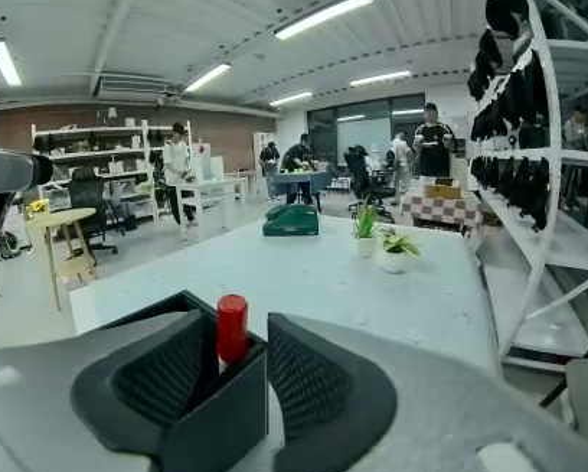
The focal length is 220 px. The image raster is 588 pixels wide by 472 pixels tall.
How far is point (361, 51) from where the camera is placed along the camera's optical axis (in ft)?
10.073

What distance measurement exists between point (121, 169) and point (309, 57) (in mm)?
3995

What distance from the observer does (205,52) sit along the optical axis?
248.9cm

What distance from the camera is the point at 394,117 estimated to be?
464.3cm

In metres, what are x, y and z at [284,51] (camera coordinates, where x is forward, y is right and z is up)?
(2.908, 0.020, 3.026)

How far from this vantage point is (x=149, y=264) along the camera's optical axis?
0.441 metres

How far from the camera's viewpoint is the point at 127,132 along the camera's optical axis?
296.4 cm

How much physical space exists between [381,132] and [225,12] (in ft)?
13.695

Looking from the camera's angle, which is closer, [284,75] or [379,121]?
[284,75]

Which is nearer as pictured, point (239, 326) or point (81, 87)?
point (239, 326)

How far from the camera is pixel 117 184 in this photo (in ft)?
9.498

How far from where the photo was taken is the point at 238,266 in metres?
0.462

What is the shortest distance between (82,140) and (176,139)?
2167mm

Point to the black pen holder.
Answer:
[214, 432]

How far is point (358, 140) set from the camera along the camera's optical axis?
16.442 ft

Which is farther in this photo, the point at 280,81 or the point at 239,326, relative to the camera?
the point at 280,81

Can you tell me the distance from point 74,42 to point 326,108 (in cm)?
517.6

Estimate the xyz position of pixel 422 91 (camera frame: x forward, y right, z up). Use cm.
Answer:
(407.2, 301.2, 297.1)

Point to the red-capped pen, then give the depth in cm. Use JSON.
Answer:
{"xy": [231, 326], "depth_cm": 10.3}
